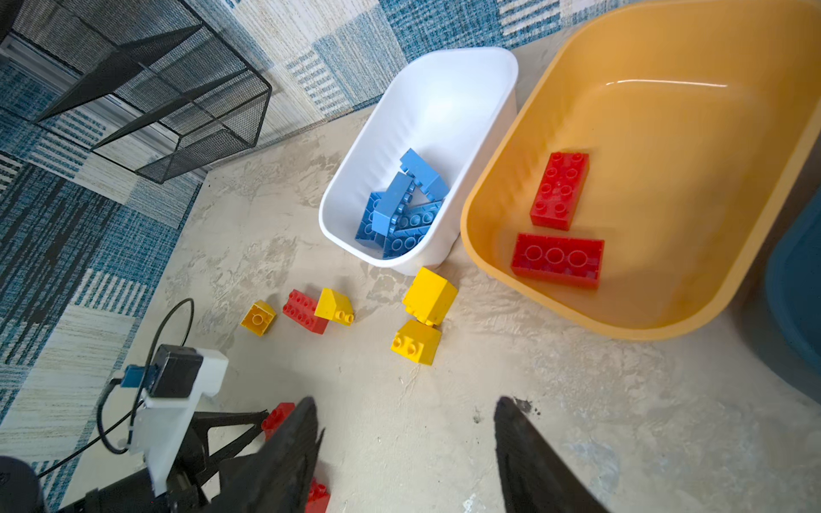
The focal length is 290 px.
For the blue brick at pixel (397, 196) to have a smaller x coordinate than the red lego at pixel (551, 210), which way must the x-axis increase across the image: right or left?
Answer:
right
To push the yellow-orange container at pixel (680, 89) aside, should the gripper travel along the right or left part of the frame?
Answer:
right
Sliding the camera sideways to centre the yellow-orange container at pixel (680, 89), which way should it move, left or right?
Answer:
right
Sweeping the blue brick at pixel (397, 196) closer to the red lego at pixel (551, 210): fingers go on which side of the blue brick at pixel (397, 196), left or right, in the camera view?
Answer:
left
